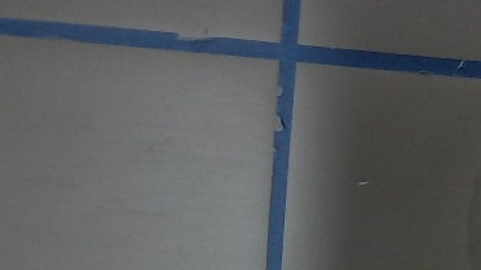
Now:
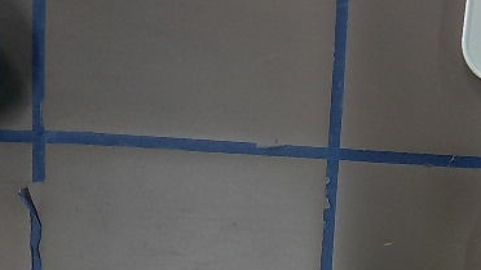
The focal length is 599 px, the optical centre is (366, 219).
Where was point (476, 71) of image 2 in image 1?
out of view
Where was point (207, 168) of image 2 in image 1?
[108, 67]
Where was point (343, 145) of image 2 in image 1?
[302, 40]
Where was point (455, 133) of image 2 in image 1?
[467, 26]
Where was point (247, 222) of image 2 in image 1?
[168, 146]
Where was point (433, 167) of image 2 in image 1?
[432, 76]
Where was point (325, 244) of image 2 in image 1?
[276, 181]
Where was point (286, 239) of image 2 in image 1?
[222, 172]
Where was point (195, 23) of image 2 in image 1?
out of view
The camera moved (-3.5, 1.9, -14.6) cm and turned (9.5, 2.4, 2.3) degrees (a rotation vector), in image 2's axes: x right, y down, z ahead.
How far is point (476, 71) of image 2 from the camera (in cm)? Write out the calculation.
Same point in image 1: out of view, so can't triangulate
Depth ≈ 48.9 cm
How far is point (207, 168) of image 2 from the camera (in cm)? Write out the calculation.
Same point in image 1: (108, 67)
Lens distortion: small
Without the rotation = (108, 67) rotated by (-9.5, -2.4, -2.3) degrees = (81, 178)
Parallax in x = 81 - 207 = -126 px
Pixels from centre = 81 - 366 = -285 px
Depth = (focal length · move right - pixels from centre · move ahead) / parallax = (599 · (-3.5) - (-285) · (-14.6)) / (-126) = (-2096.5 - 4161) / (-126) = -6257.5 / (-126) = 49.7 cm
